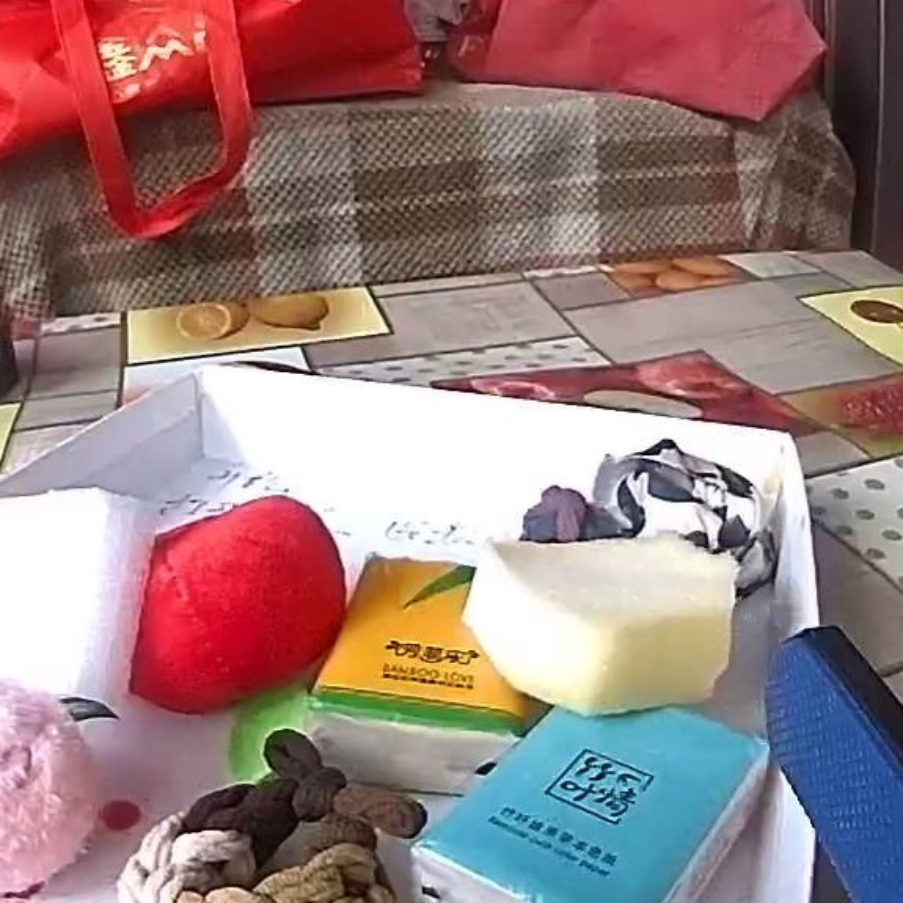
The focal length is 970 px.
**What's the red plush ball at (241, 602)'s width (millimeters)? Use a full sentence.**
The physical width of the red plush ball at (241, 602) comes out to 56 millimeters.

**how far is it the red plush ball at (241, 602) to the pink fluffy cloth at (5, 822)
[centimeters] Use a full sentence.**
The actual distance between the red plush ball at (241, 602) and the pink fluffy cloth at (5, 822) is close to 7.8 centimeters.

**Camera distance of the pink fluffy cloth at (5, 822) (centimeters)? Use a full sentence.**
Seen from the camera, the pink fluffy cloth at (5, 822) lies at a depth of 17.4 centimeters.

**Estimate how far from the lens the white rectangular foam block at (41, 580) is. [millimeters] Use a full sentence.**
The range from the camera to the white rectangular foam block at (41, 580) is 227 millimeters.

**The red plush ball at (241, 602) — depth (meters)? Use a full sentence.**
The camera is separated from the red plush ball at (241, 602) by 0.227 meters.

